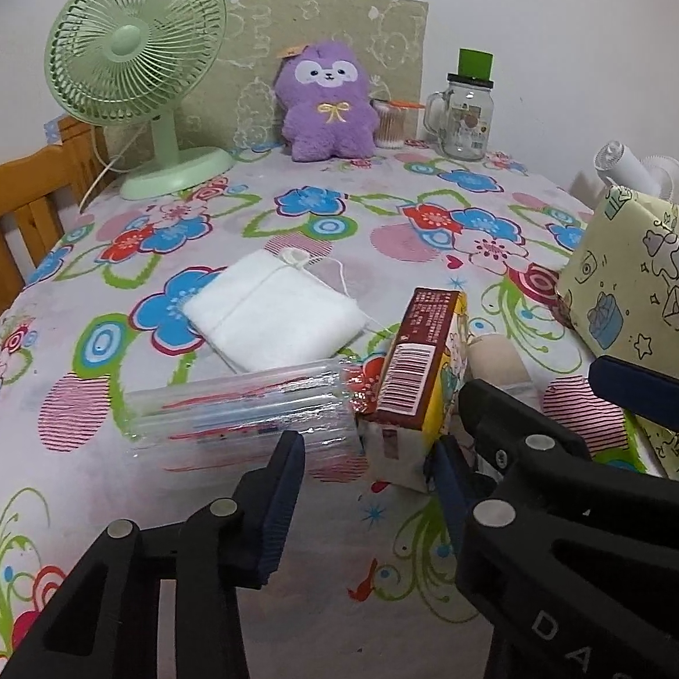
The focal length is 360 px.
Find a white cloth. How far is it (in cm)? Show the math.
Location: (266, 313)
Endpoints: (223, 358), (319, 279)
Size in the image = √((319 - 223)² + (358 - 279)²) = 124 px
Physical size ≈ 6.7 cm
Depth = focal length × physical size / size in the image = 360 × 6.7 / 124 = 19.5 cm
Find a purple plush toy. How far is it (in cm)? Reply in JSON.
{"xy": [321, 87], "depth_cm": 39.5}
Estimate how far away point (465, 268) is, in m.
0.26
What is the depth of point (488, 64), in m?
0.39
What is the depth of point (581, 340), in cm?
21.3
